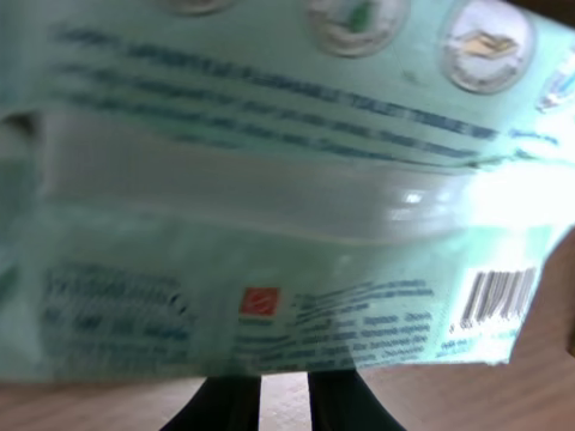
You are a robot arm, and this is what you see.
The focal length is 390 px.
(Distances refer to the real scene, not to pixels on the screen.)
[request] What is the distance between the spot at pixel [225, 299] and the spot at pixel [97, 70], measured point to point?
[reply] Approximately 4.2 cm.
[request] Quick sanity check: the spot at pixel [97, 70] more than 3 cm out from the camera?
[reply] Yes.
[request] How much distance lies between the spot at pixel [219, 234] and the spot at pixel [286, 350], point to point?
[reply] Approximately 2.9 cm.
